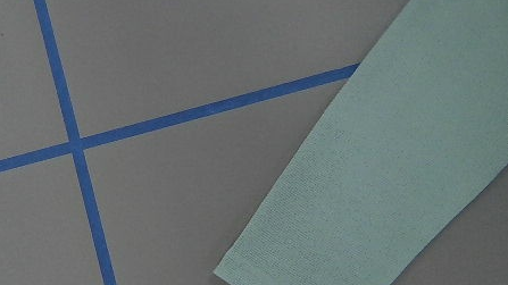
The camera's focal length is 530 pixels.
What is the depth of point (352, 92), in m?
0.45
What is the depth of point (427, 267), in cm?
42.9
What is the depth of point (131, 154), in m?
0.45
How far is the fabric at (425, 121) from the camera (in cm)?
43.3
